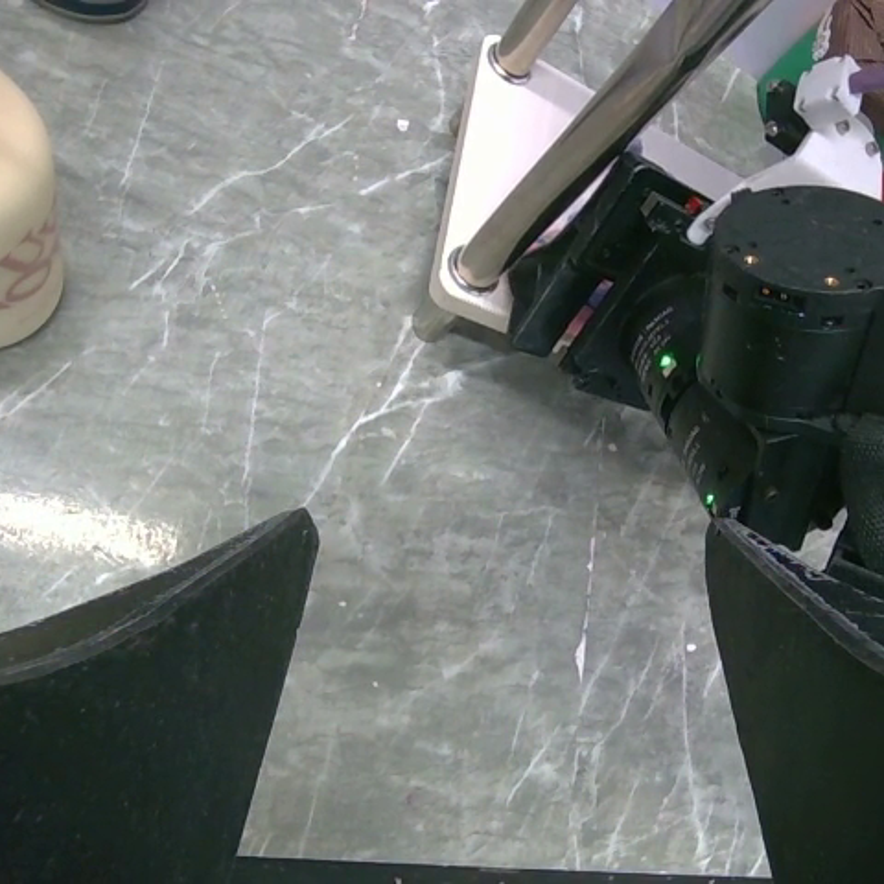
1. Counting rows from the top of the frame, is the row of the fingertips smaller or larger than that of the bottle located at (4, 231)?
larger
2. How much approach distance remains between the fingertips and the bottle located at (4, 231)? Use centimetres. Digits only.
13.4
